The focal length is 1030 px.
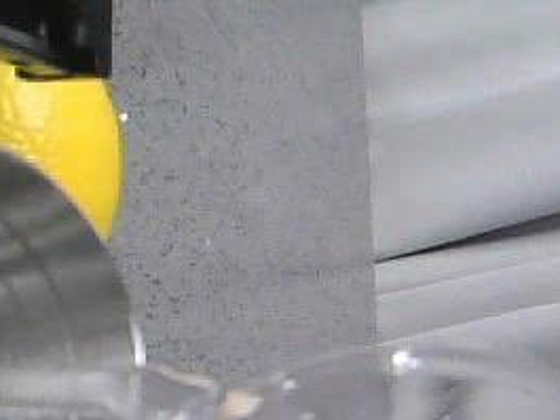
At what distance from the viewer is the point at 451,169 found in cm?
66.2

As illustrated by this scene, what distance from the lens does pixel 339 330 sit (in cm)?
59.8

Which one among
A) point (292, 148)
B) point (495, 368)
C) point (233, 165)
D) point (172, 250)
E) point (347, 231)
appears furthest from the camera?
point (347, 231)

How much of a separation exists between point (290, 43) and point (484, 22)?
0.159 meters

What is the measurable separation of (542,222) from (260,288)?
8.36 inches

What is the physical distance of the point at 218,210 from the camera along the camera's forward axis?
0.507 m

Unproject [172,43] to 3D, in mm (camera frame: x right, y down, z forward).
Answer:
(-49, -77, 501)

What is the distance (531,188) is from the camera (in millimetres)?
630

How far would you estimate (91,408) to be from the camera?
129mm

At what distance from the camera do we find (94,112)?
29.3 centimetres

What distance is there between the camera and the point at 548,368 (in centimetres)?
58.8

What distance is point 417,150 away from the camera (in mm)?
680

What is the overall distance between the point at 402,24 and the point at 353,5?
3.6 centimetres

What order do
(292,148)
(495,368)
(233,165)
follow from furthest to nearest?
(292,148) > (233,165) > (495,368)

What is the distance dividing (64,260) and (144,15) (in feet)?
1.202

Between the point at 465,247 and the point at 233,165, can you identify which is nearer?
the point at 233,165

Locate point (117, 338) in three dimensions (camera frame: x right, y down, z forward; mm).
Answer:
(-20, 16, 132)

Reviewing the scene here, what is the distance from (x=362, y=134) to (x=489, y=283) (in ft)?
0.455

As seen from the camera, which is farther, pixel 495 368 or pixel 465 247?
pixel 465 247

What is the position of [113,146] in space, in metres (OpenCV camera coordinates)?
(-0.045, -0.017, 0.299)

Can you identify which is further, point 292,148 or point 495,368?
point 292,148

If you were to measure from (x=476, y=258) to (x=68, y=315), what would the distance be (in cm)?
53.5

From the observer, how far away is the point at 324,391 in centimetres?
10.6
